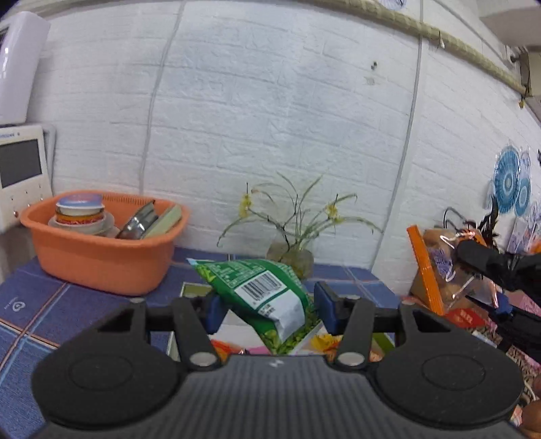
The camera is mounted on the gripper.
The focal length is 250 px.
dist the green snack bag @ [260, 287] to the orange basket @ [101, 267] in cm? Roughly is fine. 33 cm or so.
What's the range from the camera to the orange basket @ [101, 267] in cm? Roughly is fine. It's 32 cm away.
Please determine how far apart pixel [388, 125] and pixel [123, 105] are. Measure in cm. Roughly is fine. It comes to 68 cm.
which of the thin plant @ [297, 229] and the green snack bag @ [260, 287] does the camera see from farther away The thin plant.
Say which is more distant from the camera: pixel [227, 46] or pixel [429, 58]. Pixel [429, 58], it's more distant.
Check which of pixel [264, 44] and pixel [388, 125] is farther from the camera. That would be pixel [388, 125].
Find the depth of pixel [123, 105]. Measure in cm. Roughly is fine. Estimated at 47 cm.
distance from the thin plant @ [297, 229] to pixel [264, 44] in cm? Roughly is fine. Just about 45 cm.
